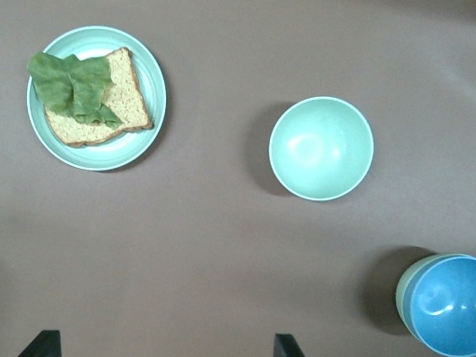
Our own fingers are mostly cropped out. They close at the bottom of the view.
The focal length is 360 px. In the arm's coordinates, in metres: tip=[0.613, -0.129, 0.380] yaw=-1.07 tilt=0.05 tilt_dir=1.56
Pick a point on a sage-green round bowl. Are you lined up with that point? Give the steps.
Sage-green round bowl: at (404, 293)
Spot straight below the gripper: (194, 241)
Gap right in the image ≈ 0.286 m
Gap up in the image ≈ -0.070 m
Image right, in the arm's axes = (cos(yaw), sin(yaw)) = (cos(-1.07), sin(-1.07)) = (0.480, -0.877)
Image up, in the arm's axes = (-sin(yaw), cos(yaw)) = (0.877, 0.480)
Move = gap right × image right + gap up × image up = 0.286 × (0.480, -0.877) + (-0.070) × (0.877, 0.480) = (0.076, -0.284) m
Target = tip + move = (0.613, -0.129) + (0.076, -0.284) = (0.689, -0.413) m
Length of the move = √(0.076² + (-0.284)²) = 0.294 m
Lined up (within 0.02 m)? 0.294 ≥ 0.02, so no
